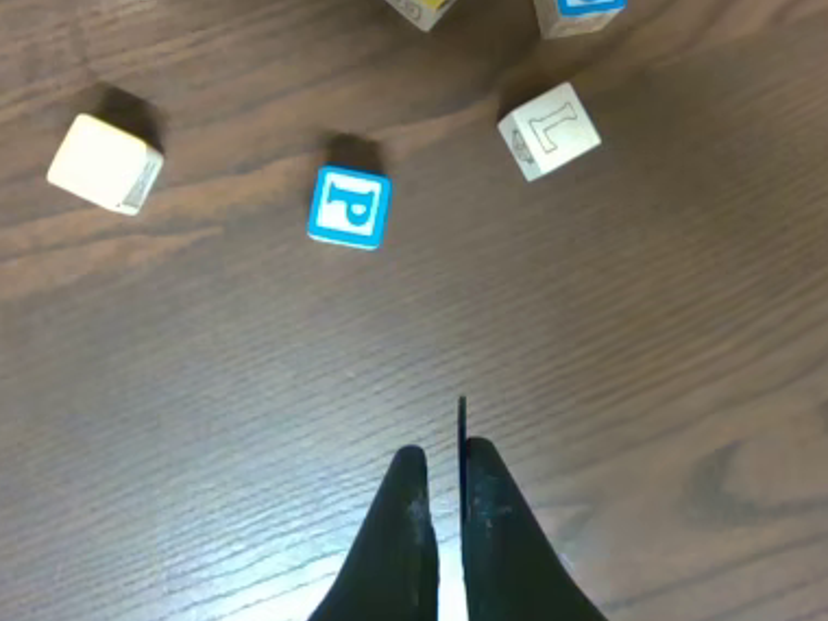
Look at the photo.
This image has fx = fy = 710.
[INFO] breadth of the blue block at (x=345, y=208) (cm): 3.1
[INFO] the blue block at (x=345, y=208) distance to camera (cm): 29.3
